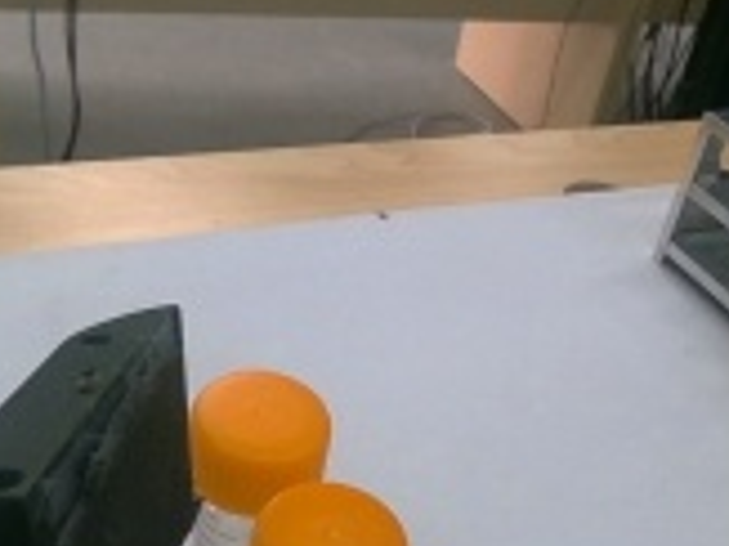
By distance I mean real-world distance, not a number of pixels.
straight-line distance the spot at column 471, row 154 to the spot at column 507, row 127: 167.8 cm
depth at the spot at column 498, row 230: 44.2 cm
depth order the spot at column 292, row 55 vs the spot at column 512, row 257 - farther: the spot at column 292, row 55
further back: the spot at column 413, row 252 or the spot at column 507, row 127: the spot at column 507, row 127
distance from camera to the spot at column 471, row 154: 54.4 cm
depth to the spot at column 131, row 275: 37.2 cm
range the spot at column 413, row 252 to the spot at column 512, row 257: 4.5 cm
